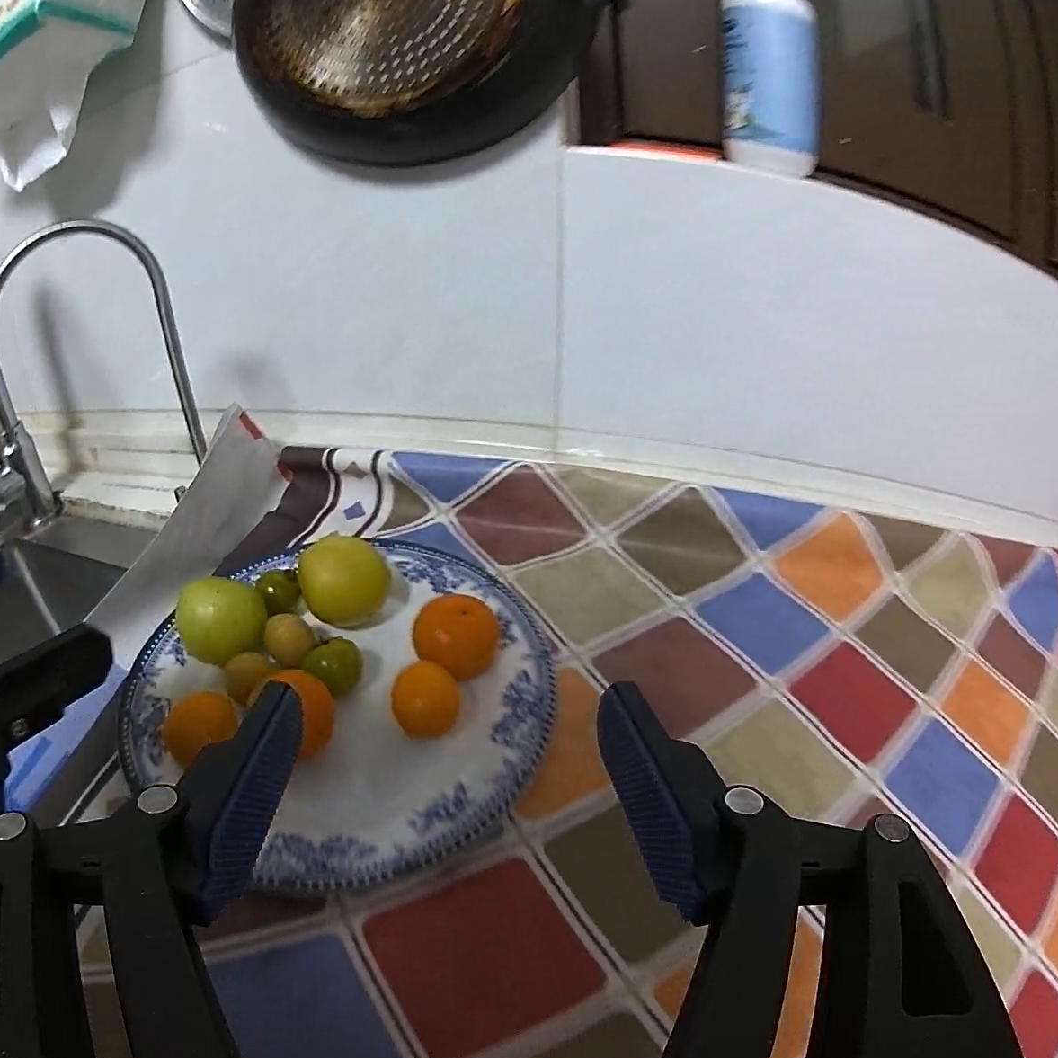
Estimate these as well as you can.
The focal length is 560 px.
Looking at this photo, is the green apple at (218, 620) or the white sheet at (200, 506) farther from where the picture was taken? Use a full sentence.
Comparing the green apple at (218, 620) with the white sheet at (200, 506), the object at greater depth is the white sheet.
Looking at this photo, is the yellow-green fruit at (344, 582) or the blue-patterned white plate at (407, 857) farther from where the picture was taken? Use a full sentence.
Comparing the yellow-green fruit at (344, 582) with the blue-patterned white plate at (407, 857), the object at greater depth is the yellow-green fruit.
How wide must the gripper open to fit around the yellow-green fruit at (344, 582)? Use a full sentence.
From the image, the width of the yellow-green fruit at (344, 582) is estimated at 4.8cm.
